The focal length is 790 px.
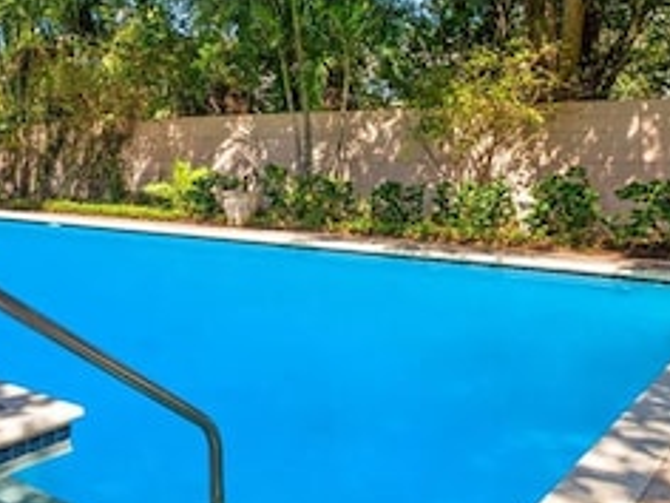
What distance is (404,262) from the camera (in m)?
10.5

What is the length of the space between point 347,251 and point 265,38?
15.5ft

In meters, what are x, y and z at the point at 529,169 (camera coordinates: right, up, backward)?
(2.68, 1.28, -12.52)

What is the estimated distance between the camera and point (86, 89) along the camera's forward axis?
1511 cm

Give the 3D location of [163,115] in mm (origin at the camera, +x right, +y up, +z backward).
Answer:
(-3557, 2825, -15838)

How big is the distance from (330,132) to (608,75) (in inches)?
177

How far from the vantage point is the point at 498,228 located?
11.8 metres

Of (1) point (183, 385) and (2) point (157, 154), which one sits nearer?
(1) point (183, 385)

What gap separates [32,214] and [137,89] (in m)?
3.31

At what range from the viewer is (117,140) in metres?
16.1

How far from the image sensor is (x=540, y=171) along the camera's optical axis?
12445mm

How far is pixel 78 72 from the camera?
49.1 ft

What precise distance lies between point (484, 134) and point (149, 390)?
33.4ft

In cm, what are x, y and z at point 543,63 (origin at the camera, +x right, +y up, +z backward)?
(288, 279, -1231)

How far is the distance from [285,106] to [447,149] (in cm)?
413

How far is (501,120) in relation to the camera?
38.4 ft

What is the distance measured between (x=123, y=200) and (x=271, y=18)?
536 cm

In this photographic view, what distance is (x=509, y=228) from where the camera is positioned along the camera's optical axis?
11842mm

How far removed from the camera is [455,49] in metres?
14.1
